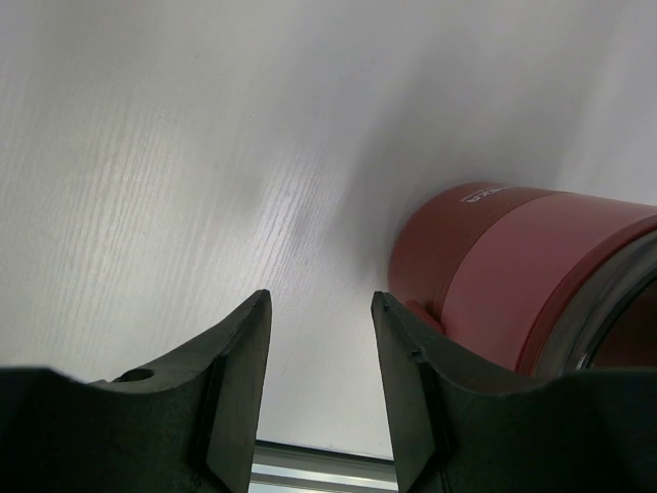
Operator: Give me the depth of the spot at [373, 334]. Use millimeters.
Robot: ~334 millimeters
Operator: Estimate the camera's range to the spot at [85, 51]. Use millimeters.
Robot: ~233 millimeters
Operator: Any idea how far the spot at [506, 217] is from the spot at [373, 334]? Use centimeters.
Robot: ~16.0 centimeters
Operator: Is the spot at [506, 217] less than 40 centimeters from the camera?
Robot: Yep
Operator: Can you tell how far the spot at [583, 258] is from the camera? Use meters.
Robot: ~0.159 meters
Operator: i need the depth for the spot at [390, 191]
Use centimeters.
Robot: ~30.5 centimeters
